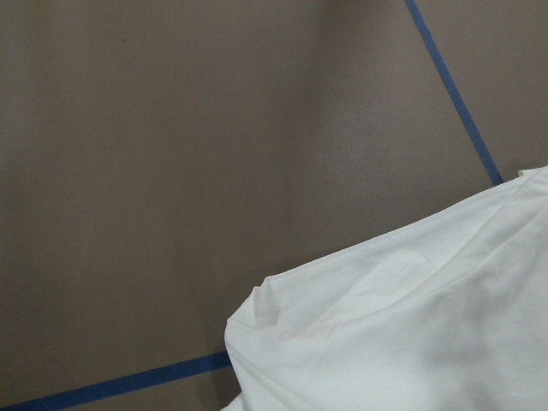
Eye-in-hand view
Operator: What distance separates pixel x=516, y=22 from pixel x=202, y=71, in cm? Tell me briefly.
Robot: The distance of pixel x=516, y=22 from pixel x=202, y=71 is about 31.2cm.
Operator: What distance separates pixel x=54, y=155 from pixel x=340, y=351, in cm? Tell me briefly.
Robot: The distance of pixel x=54, y=155 from pixel x=340, y=351 is about 26.5cm.
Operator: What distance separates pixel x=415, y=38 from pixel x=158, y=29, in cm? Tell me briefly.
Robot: The distance of pixel x=415, y=38 from pixel x=158, y=29 is about 24.2cm.
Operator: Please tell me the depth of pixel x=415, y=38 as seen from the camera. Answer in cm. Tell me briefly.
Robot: The depth at pixel x=415, y=38 is 37.8cm.
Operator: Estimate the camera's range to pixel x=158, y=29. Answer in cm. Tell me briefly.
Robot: In this image, the depth of pixel x=158, y=29 is roughly 37.0cm.
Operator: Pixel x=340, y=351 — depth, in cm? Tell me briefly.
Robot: Measured from the camera, pixel x=340, y=351 is 26.2cm away.
